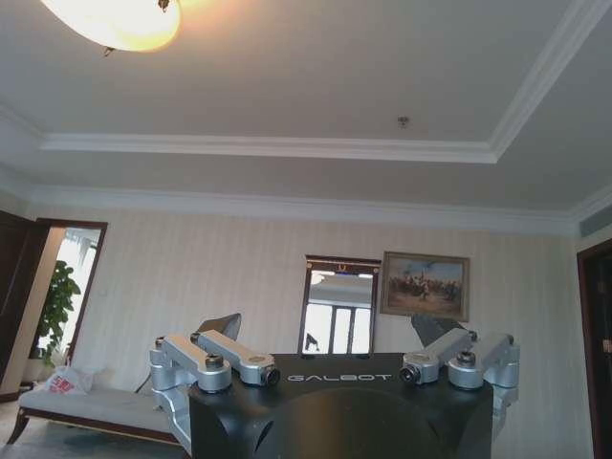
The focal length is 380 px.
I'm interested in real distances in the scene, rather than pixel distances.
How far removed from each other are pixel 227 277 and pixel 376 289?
1.462m

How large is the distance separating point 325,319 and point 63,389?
2280mm

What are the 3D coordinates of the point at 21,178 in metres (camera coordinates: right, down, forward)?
(-3.143, -0.614, 4.115)

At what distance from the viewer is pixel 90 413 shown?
287.7 centimetres

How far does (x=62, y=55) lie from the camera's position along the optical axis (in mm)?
2291

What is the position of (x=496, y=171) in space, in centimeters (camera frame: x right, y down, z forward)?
(145.2, -47.9, 287.7)

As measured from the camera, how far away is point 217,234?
12.762 ft

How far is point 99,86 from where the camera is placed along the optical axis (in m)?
2.554

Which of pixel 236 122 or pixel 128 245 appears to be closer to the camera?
pixel 236 122

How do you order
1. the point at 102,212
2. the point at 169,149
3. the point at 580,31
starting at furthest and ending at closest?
the point at 102,212, the point at 169,149, the point at 580,31

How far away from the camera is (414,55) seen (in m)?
2.031

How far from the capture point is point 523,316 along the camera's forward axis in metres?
3.246

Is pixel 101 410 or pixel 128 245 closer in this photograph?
pixel 101 410

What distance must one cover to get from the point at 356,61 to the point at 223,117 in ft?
3.678

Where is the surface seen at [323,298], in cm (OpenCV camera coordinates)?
(15.5, 60.9, 356.1)

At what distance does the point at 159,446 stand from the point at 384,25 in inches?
138.49

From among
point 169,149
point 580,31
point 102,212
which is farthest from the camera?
point 102,212

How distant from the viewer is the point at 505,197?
326.7 cm

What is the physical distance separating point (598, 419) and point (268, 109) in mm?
3361

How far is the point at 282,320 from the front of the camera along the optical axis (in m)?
3.563

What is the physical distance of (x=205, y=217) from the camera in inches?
155.86

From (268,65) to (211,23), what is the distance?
1.279 ft
